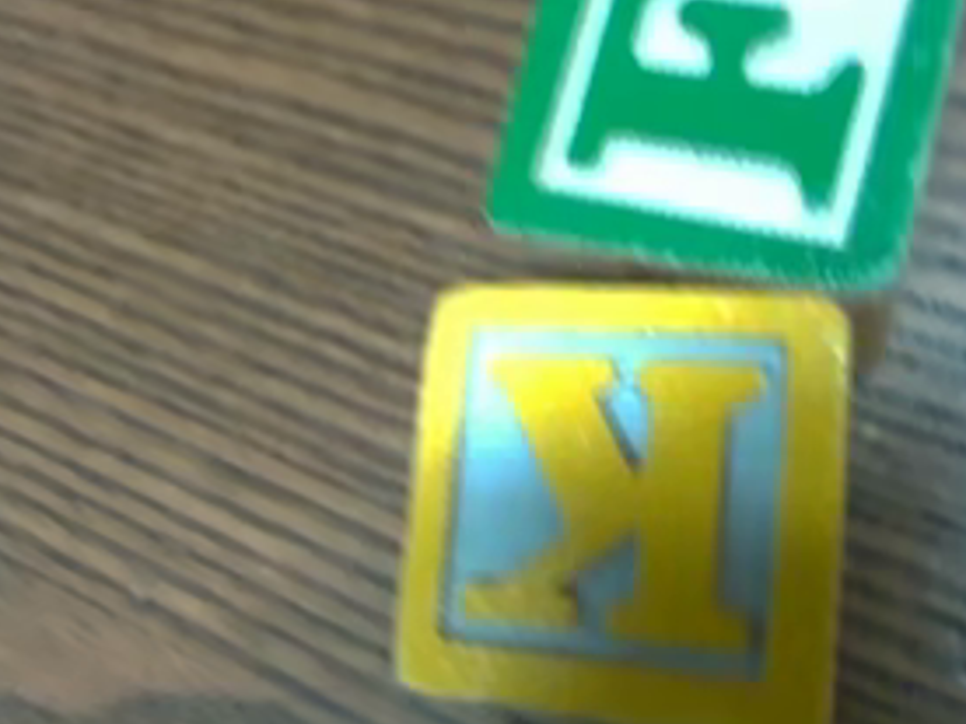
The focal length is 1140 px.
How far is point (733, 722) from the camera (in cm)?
7.4
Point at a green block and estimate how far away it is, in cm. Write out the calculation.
Pixel: (740, 43)
Endpoints: (537, 23), (939, 100)
Size in the image = √((939 - 537)² + (100 - 23)²) = 409 px
Physical size ≈ 2.9 cm
Depth = focal length · physical size / size in the image = 1140 · 2.9 / 409 = 8.1 cm
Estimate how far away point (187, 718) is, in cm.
11.9
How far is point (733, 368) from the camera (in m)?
0.077
